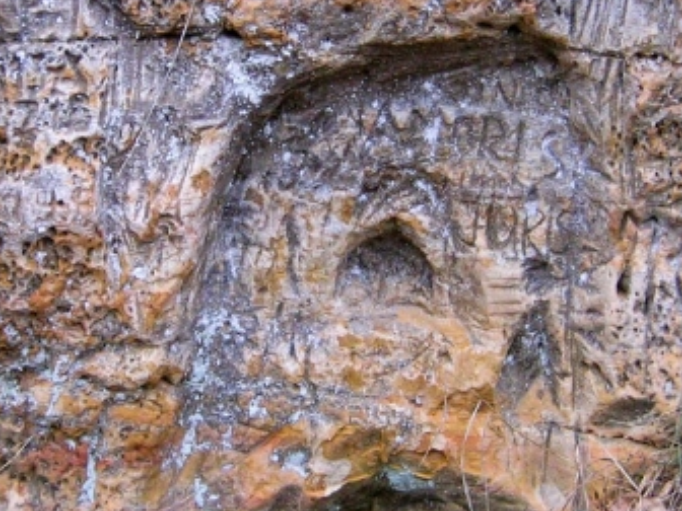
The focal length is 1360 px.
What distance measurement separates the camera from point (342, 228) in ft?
10.4

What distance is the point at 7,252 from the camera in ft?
9.74

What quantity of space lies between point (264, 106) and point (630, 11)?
813 millimetres

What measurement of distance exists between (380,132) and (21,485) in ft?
3.83

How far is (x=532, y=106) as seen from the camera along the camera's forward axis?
10.1ft

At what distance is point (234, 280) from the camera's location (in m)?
3.18

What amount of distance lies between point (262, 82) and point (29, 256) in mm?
645

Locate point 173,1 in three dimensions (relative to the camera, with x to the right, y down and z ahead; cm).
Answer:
(-36, -54, 286)

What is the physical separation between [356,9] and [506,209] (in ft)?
1.97

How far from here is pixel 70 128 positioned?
2918mm

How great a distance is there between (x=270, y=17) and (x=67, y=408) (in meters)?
1.00

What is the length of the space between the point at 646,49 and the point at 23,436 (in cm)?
164

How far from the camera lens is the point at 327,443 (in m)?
3.25

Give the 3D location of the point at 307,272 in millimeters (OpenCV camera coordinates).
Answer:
(-80, 41, 3192)

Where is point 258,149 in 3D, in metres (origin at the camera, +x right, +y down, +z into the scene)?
(-0.19, -0.24, 3.10)

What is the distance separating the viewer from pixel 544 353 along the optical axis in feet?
10.6

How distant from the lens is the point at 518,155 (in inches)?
122

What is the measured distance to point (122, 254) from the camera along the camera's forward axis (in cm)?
298
